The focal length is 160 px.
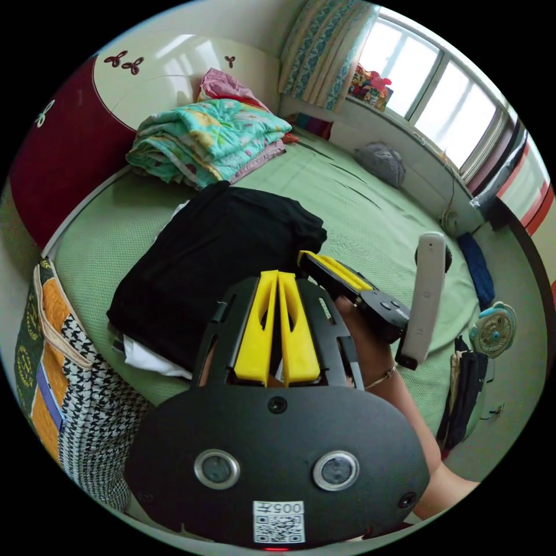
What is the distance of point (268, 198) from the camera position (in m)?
0.342

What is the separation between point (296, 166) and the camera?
61.1 cm

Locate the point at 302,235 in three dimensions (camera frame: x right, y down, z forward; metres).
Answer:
(0.043, -0.100, 0.332)

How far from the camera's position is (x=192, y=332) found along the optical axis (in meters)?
0.217

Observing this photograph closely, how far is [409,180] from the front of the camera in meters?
0.959

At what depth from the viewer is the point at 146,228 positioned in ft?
0.970

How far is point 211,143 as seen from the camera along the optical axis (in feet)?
0.919

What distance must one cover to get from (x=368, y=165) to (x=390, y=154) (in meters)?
0.215

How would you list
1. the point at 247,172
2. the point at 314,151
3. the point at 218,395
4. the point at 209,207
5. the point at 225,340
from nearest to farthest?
the point at 218,395 → the point at 225,340 → the point at 209,207 → the point at 247,172 → the point at 314,151

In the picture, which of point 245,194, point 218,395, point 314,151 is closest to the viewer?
point 218,395

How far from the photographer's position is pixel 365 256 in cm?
43.0

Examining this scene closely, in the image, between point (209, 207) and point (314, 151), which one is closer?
point (209, 207)

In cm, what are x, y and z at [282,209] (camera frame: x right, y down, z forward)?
(0.3, -16.3, 34.2)

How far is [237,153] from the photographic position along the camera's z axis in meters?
0.369

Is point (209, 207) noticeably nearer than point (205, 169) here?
Yes

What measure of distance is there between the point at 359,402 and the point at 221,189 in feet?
1.250

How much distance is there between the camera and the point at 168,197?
13.83 inches

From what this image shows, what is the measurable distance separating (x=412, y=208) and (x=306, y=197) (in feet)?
3.151

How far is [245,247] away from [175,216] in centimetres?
15.3

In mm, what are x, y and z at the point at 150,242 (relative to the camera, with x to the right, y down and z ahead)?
(-290, -89, 285)

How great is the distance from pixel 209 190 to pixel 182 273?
186 mm

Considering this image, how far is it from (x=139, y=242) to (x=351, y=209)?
26.22 inches

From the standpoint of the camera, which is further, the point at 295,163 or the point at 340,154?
the point at 340,154
